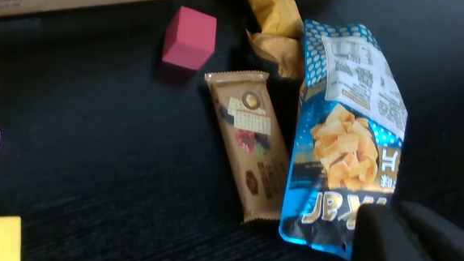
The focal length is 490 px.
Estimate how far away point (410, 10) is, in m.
0.622
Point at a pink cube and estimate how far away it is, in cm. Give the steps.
Location: (189, 44)
Opposite edges: (182, 67), (199, 11)
Size in the image = √((199 − 182)² + (67 − 11)²) = 59 px
Real size ≈ 5.2 cm
Distance = focal length × real size ÷ size in the image = 490 × 5.2 ÷ 59 = 43.2 cm
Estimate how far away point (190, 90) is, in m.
0.445
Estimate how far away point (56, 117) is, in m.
0.386
